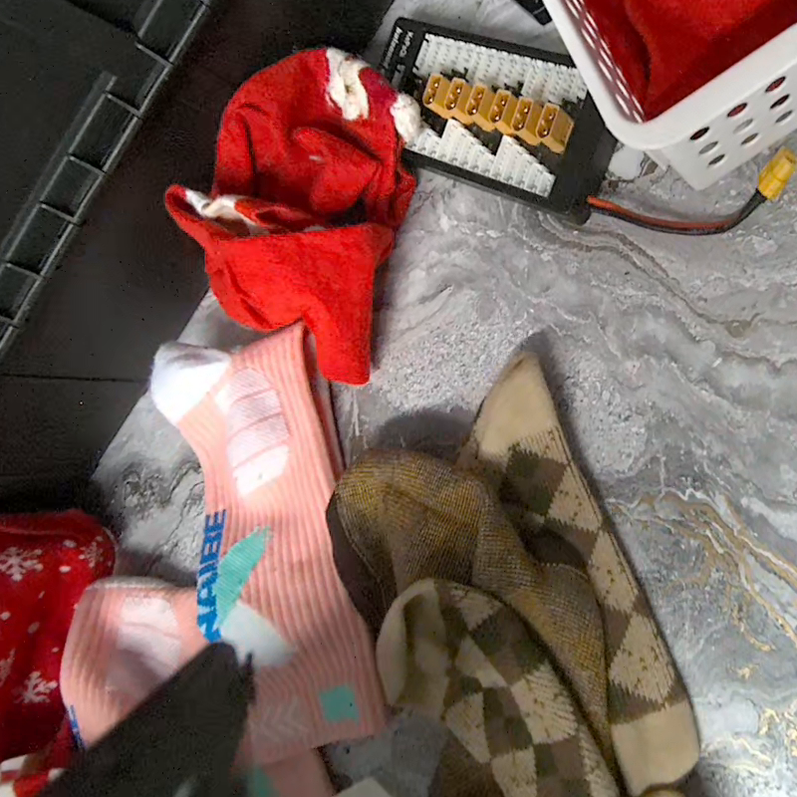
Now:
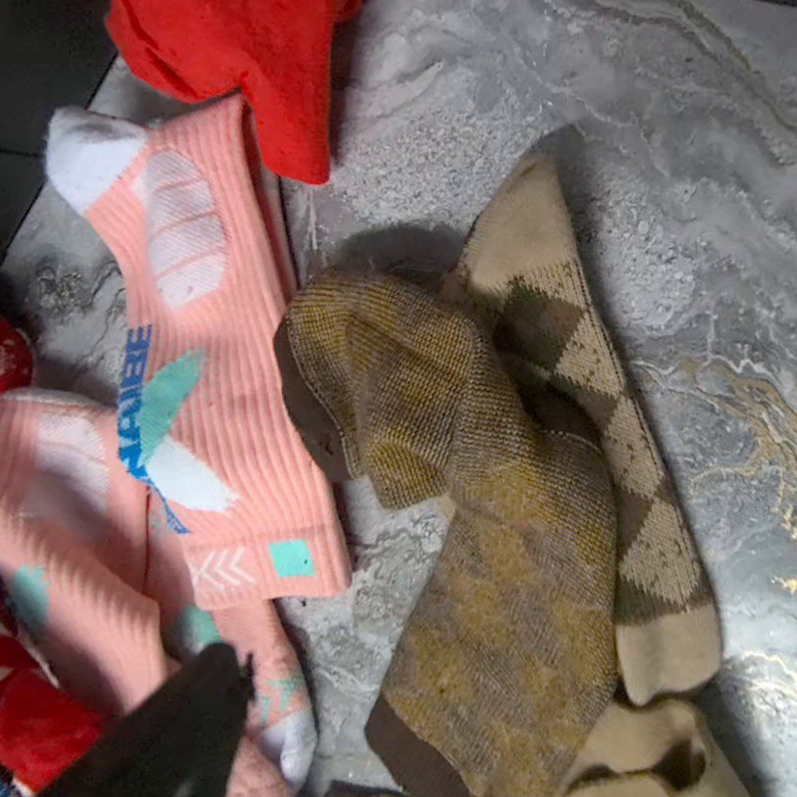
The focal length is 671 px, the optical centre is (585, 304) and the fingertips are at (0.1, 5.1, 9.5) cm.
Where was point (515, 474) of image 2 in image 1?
[520, 601]
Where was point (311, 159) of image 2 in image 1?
[356, 366]
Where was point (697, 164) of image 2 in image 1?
[640, 346]
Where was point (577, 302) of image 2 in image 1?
[560, 459]
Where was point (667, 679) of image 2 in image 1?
[657, 772]
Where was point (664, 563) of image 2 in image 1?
[644, 667]
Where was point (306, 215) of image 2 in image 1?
[350, 409]
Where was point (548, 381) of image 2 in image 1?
[543, 524]
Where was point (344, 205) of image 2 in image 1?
[380, 399]
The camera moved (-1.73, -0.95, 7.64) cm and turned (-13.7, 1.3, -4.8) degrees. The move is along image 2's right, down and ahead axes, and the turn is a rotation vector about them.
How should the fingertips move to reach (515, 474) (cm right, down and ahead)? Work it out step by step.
Same point in image 1: (520, 601)
Lens distortion: small, but non-square pixels can throw off triangulation
Estimated depth: about 20.5 cm
Right of the camera: about -2.1 cm
Down from the camera: about 4.9 cm
From the fingertips = (right, down, depth) - fingertips = (-2.1, 4.9, 20.5) - (0.1, 5.1, 9.5) = (-2.2, -0.2, 11.0) cm
Between the fingers? no
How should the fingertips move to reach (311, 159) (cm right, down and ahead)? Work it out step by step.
Same point in image 1: (356, 366)
Lens distortion: small
Corrected for the turn = (356, 366) rotated by (13.7, -1.3, 4.8) degrees = (339, 184)
Shift in x = 339 - 311 = 28 px
Pixels from centre = 339 - 585 = -246 px
Depth = (focal length * move right - pixels from centre * move ahead) / shift = (671 * (-1.73) - (-246) * 7.64) / 28 = (-1160.83 - (-1879.44)) / 28 = 718.61 / 28 = 25.7 cm
Right of the camera: about -10.5 cm
Down from the camera: about -5.1 cm
From the fingertips = (right, down, depth) - fingertips = (-10.5, -5.1, 25.7) - (0.1, 5.1, 9.5) = (-10.6, -10.2, 16.2) cm
Between the fingers? no
